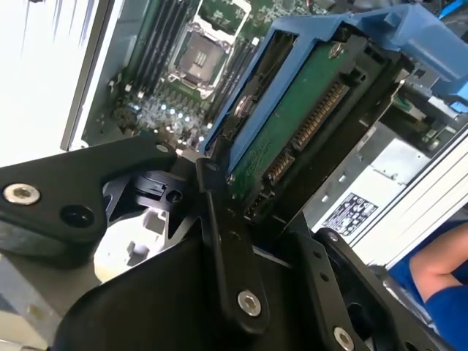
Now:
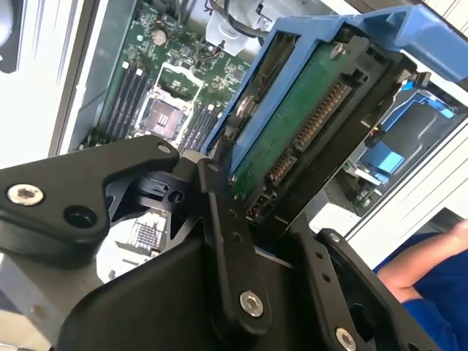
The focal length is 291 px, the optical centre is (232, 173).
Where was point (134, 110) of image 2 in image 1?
[170, 47]
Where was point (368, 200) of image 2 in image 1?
[436, 142]
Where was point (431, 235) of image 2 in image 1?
out of view
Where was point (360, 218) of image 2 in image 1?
[428, 159]
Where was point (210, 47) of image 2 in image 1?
out of view
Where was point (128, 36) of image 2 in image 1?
out of view
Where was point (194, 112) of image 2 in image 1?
[235, 51]
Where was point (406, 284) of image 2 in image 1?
[445, 271]
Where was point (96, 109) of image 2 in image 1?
[128, 44]
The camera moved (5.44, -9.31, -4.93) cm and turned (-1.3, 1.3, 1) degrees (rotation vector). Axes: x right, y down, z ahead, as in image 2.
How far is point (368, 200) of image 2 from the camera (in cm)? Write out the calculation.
Same point in image 1: (436, 142)
Lens distortion: small
With the camera's turn undone = (436, 142) rotated by (1.3, -1.3, -1) degrees = (426, 132)
Shift in y = 132 - 200 = -68 px
Pixels from centre = 132 - 173 = -41 px
Depth = (focal length * move down - pixels from centre * move ahead) / shift = (291 * (-9.31) - (-41) * (-4.93)) / (-68) = (-2709.21 - 202.13) / (-68) = -2911.34 / (-68) = 42.8 cm
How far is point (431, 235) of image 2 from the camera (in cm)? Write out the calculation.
Same point in image 1: out of view, so can't triangulate
Depth: about 99.3 cm
